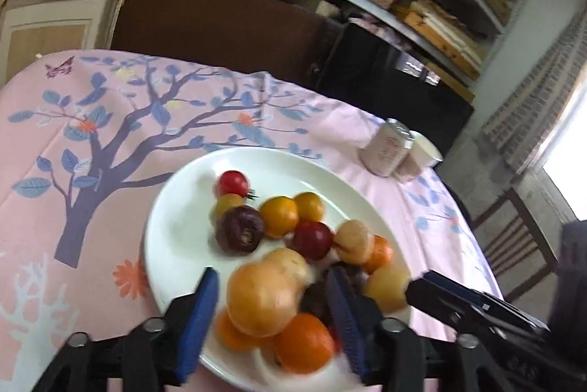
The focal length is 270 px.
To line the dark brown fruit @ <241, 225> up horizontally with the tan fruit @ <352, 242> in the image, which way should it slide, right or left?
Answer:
right
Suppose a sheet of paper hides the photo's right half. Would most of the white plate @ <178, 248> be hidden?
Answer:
no
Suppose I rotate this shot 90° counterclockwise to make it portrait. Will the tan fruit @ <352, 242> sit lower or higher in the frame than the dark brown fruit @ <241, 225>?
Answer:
higher
